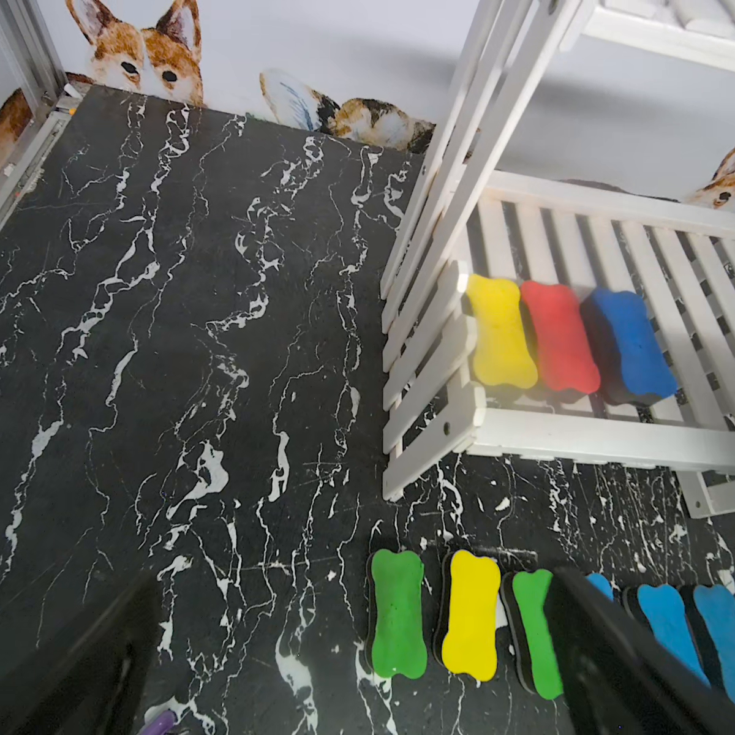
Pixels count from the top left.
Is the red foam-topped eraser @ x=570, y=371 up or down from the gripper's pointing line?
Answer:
Shift down.
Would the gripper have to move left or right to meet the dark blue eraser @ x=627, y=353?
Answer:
Easy: right.
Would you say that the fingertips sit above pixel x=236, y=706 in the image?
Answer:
Yes.
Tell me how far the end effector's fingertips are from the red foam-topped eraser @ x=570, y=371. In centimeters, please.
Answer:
18.5 cm away.
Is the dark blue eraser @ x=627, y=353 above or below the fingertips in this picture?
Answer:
The dark blue eraser @ x=627, y=353 appears above the fingertips in the picture.
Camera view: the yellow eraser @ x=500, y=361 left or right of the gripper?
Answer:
The answer is right.
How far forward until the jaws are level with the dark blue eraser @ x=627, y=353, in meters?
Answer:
Still 0.152 m.
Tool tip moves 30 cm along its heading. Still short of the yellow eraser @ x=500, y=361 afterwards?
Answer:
no
